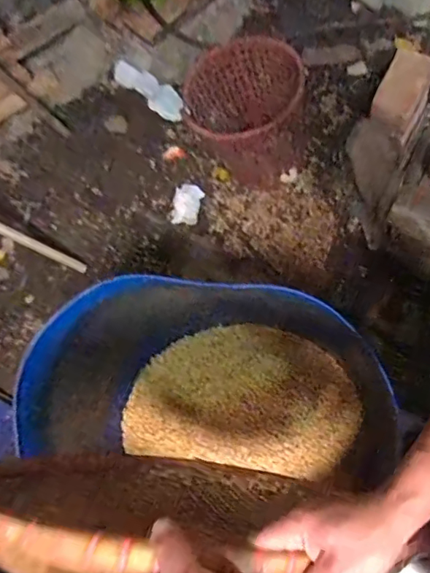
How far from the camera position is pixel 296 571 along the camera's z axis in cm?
36.3

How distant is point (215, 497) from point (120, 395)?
0.44 metres

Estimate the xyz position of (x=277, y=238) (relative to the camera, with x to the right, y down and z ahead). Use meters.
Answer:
(0.179, -0.124, 1.357)

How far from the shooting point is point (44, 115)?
5.280ft

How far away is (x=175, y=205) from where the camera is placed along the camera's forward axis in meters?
1.45

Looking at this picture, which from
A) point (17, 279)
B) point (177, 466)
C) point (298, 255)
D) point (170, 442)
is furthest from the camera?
point (17, 279)

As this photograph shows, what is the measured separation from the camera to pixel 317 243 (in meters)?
1.33

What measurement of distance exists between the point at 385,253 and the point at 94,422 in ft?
2.70

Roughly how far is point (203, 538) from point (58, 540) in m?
0.46

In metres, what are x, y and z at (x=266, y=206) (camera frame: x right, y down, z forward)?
(0.155, -0.215, 1.414)

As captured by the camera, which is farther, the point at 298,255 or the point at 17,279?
the point at 17,279

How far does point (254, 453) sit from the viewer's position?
110.3cm

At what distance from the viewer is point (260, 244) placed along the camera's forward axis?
4.483ft

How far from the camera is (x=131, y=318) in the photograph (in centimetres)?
124.8

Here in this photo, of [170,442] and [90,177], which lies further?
[90,177]

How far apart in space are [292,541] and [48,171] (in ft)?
4.84

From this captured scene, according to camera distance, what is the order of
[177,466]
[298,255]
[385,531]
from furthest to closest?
[298,255] → [177,466] → [385,531]

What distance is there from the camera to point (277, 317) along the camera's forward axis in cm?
122.4

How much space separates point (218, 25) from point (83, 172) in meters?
0.59

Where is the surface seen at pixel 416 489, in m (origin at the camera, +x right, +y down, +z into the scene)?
(0.161, 0.163, 0.354)

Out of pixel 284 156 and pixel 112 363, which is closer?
pixel 112 363

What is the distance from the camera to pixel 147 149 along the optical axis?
5.198 feet

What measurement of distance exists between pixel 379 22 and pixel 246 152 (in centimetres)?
63.7
